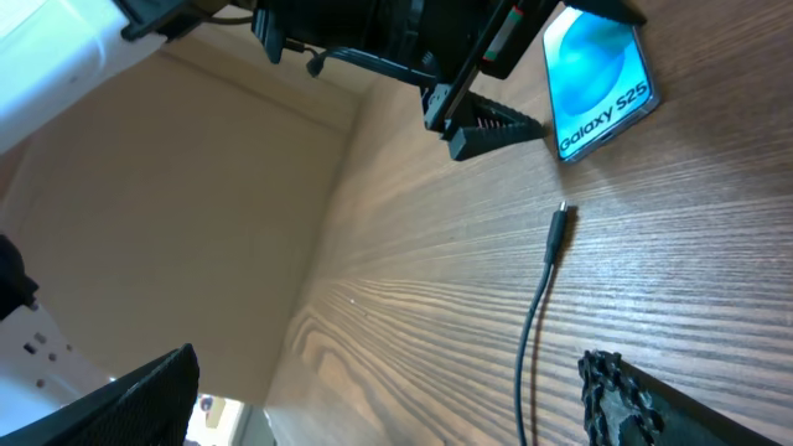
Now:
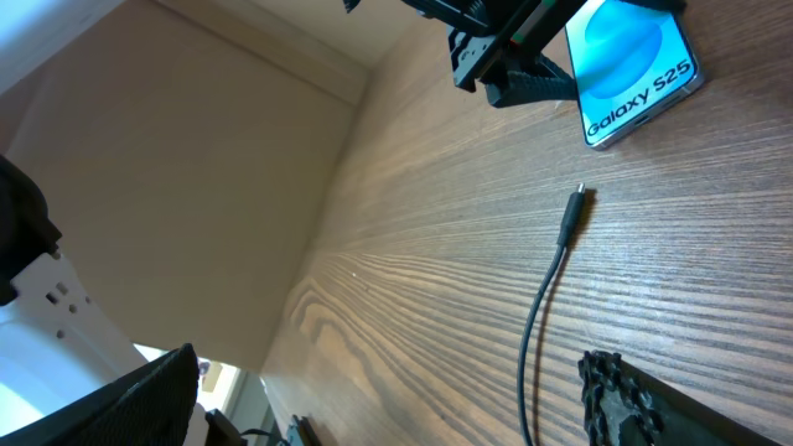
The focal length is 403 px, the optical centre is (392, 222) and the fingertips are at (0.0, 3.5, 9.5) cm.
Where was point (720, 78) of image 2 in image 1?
[682, 97]
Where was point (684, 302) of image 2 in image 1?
[667, 314]
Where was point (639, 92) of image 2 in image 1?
[604, 110]
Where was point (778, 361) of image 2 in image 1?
[759, 367]
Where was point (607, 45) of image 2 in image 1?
[577, 63]
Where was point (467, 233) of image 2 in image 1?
[459, 254]
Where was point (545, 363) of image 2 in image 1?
[541, 381]
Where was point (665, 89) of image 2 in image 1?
[626, 109]
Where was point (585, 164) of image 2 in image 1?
[565, 182]
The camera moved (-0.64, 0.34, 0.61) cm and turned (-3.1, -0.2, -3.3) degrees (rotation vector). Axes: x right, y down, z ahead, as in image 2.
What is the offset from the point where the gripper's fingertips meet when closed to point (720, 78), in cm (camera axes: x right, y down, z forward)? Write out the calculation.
In image 1: (682, 97)
Lens distortion: small
Without the rotation = (682, 97) rotated by (3.1, 0.2, 3.3) degrees = (697, 90)
Disparity in x = 697 − 720 = -23 px
Pixels from centre = 697 − 392 = 305 px
Depth = (focal length × move right − pixels from centre × move ahead) ÷ disparity = (403 × (-0.64) − 305 × 0.61) ÷ (-23) = (-257.92 − 186.05) ÷ (-23) = -443.97 ÷ (-23) = 19.3 cm
Right of the camera ≈ 15.9 cm
Down from the camera ≈ -7.0 cm
Offset = (right, down, depth) − fingertips = (15.9, -7.0, 19.3) − (0.0, 3.5, 9.5) = (15.9, -10.5, 9.8) cm
Between the fingers? no
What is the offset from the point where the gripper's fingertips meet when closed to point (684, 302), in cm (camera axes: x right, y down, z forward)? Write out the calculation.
In image 1: (667, 314)
Lens distortion: small
Without the rotation = (667, 314) rotated by (3.1, 0.2, 3.3) degrees = (661, 307)
Disparity in x = 661 − 684 = -23 px
Pixels from centre = 661 − 392 = 269 px
Depth = (focal length × move right − pixels from centre × move ahead) ÷ disparity = (403 × (-0.64) − 269 × 0.61) ÷ (-23) = (-257.92 − 164.09) ÷ (-23) = -422.01 ÷ (-23) = 18.3 cm
Right of the camera ≈ 13.4 cm
Down from the camera ≈ 3.7 cm
Offset = (right, down, depth) − fingertips = (13.4, 3.7, 18.3) − (0.0, 3.5, 9.5) = (13.4, 0.2, 8.8) cm
Between the fingers? no
